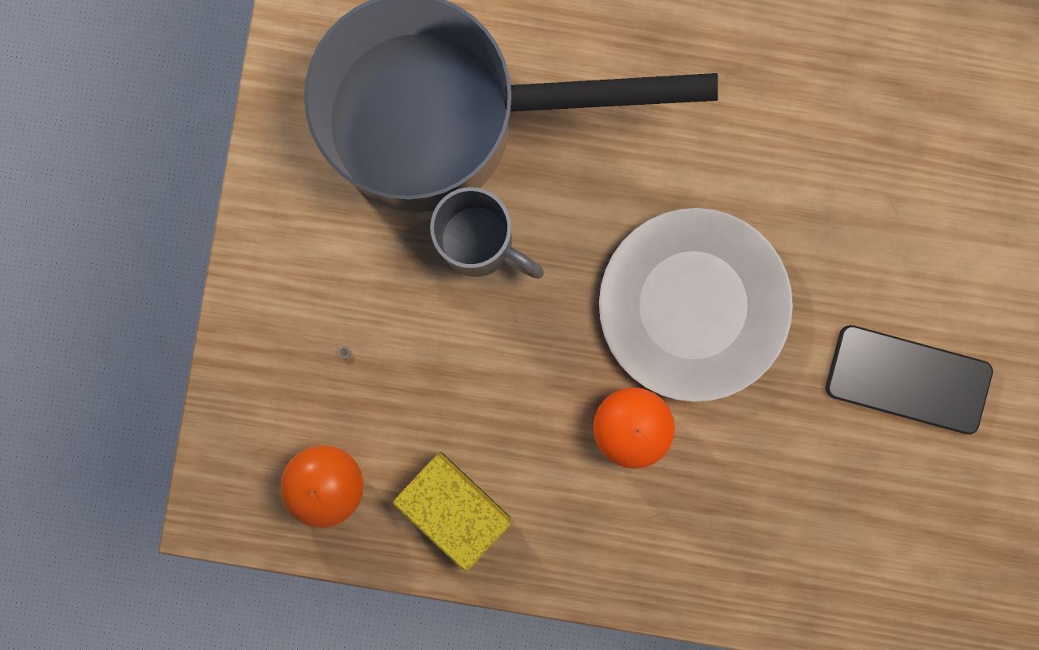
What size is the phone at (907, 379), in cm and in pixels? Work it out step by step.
Real size ≈ 14.1 cm
Opposite edges: (833, 359), (985, 400)
Apparent size = sqrt((985 - 833)^2 + (400 - 359)^2) = 157 px
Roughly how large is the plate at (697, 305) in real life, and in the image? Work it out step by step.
Real size ≈ 17.1 cm
Opposite edges: (610, 261), (782, 348)
Apparent size = sqrt((782 - 610)^2 + (348 - 261)^2) = 193 px
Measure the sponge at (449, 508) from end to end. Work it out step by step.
Real size ≈ 8.8 cm
Opposite edges: (415, 476), (489, 546)
Apparent size = sqrt((489 - 415)^2 + (546 - 476)^2) = 102 px
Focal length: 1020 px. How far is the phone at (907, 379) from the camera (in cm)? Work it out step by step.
Distance from the camera = focal length * real size / apparent size = 1020 * 14.1 / 157 = 91.6 cm
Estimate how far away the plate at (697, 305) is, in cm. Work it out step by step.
Distance from the camera = focal length * real size / apparent size = 1020 * 17.1 / 193 = 90.4 cm
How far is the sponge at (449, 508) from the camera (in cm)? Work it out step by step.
Distance from the camera = focal length * real size / apparent size = 1020 * 8.8 / 102 = 88.0 cm
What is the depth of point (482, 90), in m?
0.927
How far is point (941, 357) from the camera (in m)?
0.917
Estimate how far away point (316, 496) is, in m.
0.857
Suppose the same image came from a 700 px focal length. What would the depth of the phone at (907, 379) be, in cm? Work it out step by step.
Distance from the camera = focal length * real size / apparent size = 700 * 14.1 / 157 = 62.9 cm
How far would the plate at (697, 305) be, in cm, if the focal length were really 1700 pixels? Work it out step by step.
Distance from the camera = focal length * real size / apparent size = 1700 * 17.1 / 193 = 150.6 cm
